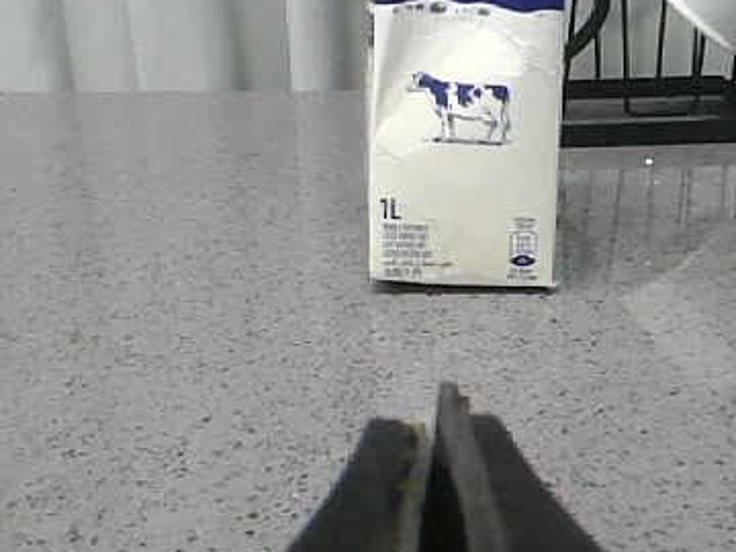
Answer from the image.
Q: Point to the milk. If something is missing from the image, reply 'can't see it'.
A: [467, 56]
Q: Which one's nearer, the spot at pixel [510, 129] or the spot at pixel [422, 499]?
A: spot at pixel [422, 499]
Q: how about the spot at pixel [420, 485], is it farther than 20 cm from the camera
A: no
